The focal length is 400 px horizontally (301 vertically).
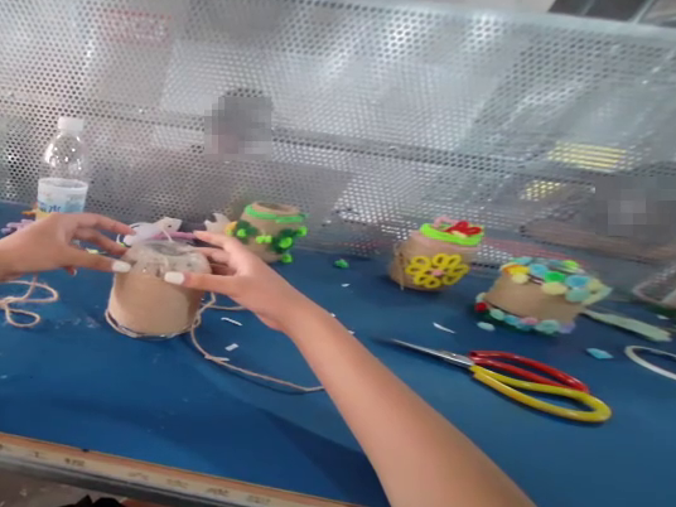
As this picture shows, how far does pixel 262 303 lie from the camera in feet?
1.098

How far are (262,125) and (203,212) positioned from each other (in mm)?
660

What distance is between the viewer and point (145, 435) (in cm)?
24.7

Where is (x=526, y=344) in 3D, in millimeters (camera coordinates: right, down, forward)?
(217, 156, 688)

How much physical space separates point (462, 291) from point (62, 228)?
2.244 ft

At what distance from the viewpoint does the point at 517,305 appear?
0.705m

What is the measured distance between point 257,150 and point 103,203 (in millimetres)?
626

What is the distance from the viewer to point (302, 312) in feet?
1.112

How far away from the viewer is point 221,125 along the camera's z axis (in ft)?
4.073

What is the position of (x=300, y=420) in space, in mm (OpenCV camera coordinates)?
(-26, 173, 333)

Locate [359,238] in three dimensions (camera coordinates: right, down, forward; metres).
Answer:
(0.038, -0.044, 1.000)

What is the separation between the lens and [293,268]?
2.432ft

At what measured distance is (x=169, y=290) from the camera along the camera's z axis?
331 mm

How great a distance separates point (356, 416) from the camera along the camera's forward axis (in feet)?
1.022

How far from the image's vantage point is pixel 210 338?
1.338 feet
